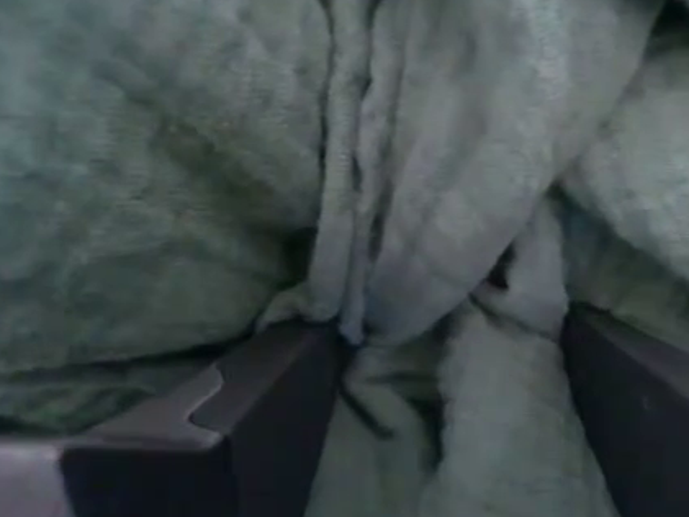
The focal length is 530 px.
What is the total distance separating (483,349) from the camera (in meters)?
0.092

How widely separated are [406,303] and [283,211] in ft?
0.083

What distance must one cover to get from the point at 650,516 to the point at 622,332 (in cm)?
2.7

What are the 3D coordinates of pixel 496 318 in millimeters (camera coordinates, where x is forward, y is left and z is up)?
(96, -28, -11)

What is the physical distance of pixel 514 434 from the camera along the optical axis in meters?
0.086

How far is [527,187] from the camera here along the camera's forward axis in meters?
0.078

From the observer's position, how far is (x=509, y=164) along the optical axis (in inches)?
3.04

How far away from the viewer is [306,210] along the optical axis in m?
0.088

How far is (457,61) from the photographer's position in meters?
0.079

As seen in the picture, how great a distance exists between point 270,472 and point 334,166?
0.148 ft

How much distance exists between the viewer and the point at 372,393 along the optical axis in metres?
0.099

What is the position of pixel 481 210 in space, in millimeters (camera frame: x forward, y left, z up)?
(80, -21, 7)

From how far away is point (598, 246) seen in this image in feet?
0.297

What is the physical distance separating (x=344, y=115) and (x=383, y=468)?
62 mm

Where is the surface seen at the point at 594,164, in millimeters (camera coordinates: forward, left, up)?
(83, -41, 15)

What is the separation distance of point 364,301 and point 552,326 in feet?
0.116

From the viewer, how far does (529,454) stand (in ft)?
0.281
